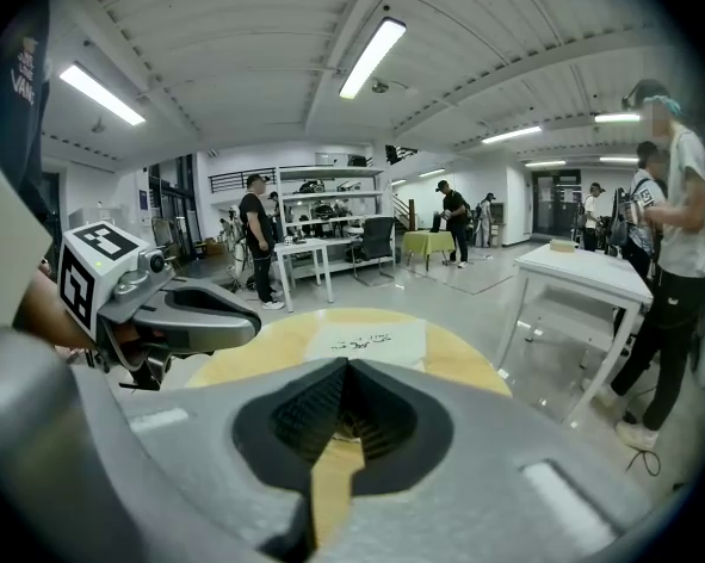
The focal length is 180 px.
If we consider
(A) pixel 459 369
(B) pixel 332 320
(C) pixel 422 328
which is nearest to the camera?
(A) pixel 459 369

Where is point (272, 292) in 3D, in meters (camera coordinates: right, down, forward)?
(-1.163, 0.174, 2.494)

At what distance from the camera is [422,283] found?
2.669 metres

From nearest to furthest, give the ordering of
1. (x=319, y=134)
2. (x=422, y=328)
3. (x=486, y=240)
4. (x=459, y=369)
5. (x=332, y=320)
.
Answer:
1. (x=459, y=369)
2. (x=422, y=328)
3. (x=332, y=320)
4. (x=319, y=134)
5. (x=486, y=240)

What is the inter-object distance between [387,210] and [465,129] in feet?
9.045

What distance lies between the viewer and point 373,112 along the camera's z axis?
2.525 m

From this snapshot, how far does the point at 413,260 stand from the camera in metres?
3.869

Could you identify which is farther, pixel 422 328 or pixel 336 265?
pixel 336 265

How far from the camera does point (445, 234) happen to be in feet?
10.088

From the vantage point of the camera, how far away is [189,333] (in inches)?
4.27

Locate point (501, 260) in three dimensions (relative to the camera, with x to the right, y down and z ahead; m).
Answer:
(3.250, -0.409, 3.299)

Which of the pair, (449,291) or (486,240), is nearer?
(449,291)

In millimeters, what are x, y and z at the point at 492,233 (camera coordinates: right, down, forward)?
(4245, -1403, 4609)

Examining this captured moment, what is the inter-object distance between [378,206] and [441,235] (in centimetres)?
145.7

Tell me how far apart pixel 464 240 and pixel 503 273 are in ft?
3.173

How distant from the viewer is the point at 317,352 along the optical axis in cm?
30.4

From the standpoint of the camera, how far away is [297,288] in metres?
2.827

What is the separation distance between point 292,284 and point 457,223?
319.2 centimetres

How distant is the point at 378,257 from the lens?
8.800 ft

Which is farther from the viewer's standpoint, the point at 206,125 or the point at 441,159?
the point at 441,159

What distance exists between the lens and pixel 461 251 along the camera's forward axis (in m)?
3.282

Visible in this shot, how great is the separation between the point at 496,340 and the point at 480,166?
5.609 meters

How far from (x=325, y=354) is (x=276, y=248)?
188.1 centimetres
